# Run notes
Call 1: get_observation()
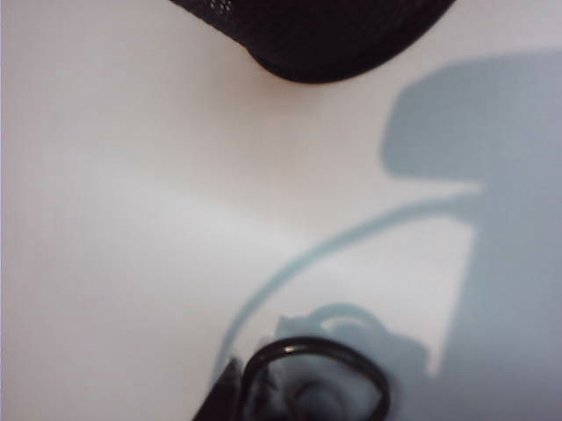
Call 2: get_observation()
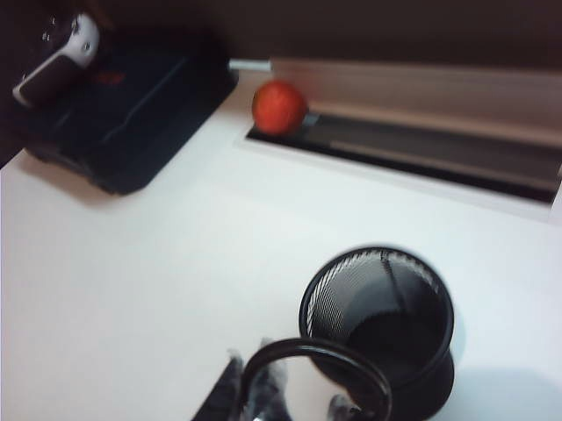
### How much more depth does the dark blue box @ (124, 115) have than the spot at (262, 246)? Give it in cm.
9.2

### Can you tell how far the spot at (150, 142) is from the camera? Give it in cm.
55.6

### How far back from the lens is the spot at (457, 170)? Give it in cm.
40.4

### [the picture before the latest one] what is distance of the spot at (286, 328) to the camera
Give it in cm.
12.2

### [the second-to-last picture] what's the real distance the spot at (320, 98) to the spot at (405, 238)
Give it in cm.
5.0

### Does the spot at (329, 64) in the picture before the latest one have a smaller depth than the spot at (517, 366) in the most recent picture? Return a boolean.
true

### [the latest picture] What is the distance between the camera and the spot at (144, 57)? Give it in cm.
62.4

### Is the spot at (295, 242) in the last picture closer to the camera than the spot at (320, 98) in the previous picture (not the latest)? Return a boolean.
false

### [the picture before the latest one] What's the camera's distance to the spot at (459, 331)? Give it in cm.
9.4

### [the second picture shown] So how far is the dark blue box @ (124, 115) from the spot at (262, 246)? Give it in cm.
26.6

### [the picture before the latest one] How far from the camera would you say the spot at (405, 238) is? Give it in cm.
10.3

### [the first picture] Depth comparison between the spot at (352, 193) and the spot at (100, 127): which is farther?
spot at (100, 127)

